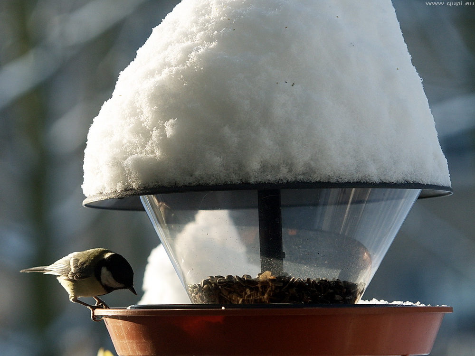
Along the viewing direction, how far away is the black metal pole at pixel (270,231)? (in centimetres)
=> approximately 82.9 cm
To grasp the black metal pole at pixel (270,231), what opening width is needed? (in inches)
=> approximately 0.9 in
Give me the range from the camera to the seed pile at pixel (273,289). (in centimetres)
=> approximately 83.4 cm
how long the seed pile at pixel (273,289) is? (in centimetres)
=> approximately 18.8 cm
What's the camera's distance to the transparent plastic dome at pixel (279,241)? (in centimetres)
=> approximately 82.8 cm
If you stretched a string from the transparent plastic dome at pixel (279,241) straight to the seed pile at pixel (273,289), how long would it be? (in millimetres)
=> approximately 53 mm
